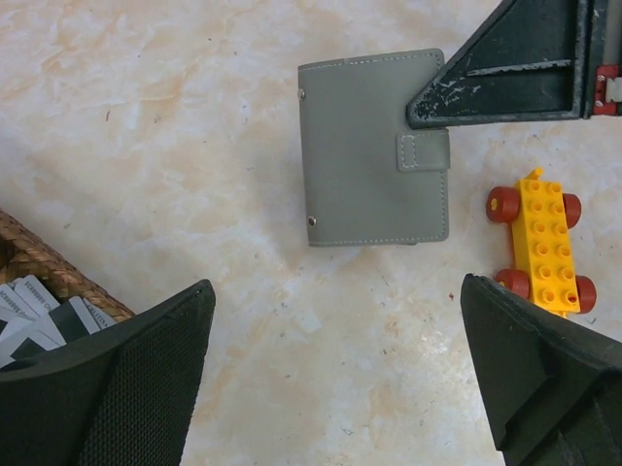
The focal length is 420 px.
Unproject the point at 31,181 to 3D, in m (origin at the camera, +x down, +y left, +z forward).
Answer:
(-0.036, 0.193, 0.305)

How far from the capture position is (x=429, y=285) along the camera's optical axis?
11.42 inches

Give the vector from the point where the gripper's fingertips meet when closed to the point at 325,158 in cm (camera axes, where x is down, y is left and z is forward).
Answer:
(-6.1, 0.4, 8.8)

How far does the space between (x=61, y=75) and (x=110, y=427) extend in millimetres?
338

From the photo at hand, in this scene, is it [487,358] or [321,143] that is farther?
[321,143]

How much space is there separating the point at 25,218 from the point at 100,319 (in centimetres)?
9.6

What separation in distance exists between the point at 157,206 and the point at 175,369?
20.9 centimetres

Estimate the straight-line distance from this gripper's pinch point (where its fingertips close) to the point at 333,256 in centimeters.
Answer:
14.6

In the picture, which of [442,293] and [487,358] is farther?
[442,293]

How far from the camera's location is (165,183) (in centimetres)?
30.9

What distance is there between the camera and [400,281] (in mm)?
290

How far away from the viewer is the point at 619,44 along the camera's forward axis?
0.155 metres

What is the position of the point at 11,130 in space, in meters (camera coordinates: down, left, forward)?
(-0.074, 0.216, 0.318)

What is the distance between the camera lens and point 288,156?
32.2cm

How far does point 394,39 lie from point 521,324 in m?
0.336

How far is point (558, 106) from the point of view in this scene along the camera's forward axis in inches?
7.19

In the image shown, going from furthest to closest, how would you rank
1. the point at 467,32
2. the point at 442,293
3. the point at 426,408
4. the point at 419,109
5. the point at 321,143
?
the point at 467,32 → the point at 442,293 → the point at 426,408 → the point at 321,143 → the point at 419,109

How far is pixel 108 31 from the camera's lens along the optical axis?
357 millimetres

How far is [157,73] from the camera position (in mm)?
343

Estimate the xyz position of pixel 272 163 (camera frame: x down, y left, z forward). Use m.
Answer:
(-0.052, 0.028, 0.319)

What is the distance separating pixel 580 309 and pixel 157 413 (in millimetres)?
268

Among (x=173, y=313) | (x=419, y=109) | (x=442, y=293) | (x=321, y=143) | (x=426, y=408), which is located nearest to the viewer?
(x=173, y=313)

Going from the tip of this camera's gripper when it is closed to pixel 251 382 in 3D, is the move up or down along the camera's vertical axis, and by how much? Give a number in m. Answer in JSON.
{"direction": "down", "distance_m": 0.073}

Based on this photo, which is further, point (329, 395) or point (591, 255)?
point (591, 255)

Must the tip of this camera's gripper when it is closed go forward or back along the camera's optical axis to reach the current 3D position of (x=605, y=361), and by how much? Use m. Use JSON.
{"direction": "back", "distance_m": 0.076}

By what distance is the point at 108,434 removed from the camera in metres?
0.083
